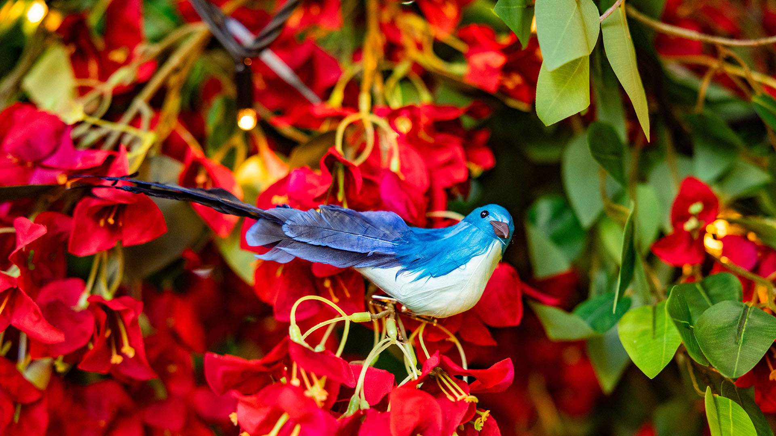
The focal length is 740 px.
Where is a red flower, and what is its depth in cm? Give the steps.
Position in the image: (114, 217)
Endpoints: (68, 240), (150, 199)
Apparent size = √((150 − 68)² + (240 − 199)²) = 92 px
Physical size ≈ 4.1 cm
Depth = focal length × physical size ÷ apparent size = 740 × 4.1 ÷ 92 = 33.0 cm
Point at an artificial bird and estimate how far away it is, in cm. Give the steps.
Position in the image: (368, 244)
Endpoints: (86, 176), (493, 269)
Apparent size = √((493 − 86)² + (269 − 176)²) = 417 px
Physical size ≈ 16.6 cm
Depth = focal length × physical size ÷ apparent size = 740 × 16.6 ÷ 417 = 29.5 cm
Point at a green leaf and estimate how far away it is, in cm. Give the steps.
Position in the image: (625, 63)
Endpoints: (612, 12), (648, 139)
Apparent size = √((648 − 612)² + (139 − 12)²) = 132 px
Physical size ≈ 5.4 cm
Depth = focal length × physical size ÷ apparent size = 740 × 5.4 ÷ 132 = 30.3 cm
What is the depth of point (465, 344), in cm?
33.1
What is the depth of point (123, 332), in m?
0.340
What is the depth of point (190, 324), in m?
0.410
